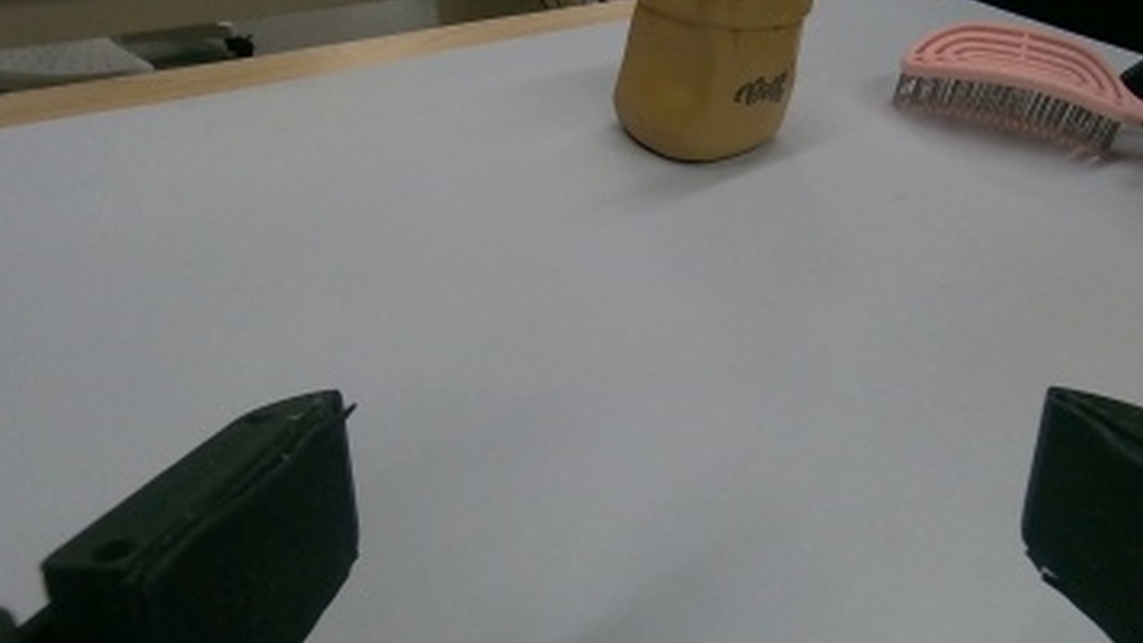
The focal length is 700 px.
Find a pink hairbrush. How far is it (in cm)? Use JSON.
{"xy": [1003, 75], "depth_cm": 36.1}
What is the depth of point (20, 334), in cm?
20.7
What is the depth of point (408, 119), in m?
0.33
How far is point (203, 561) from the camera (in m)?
0.06
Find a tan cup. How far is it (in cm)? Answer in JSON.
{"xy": [712, 49], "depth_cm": 28.6}
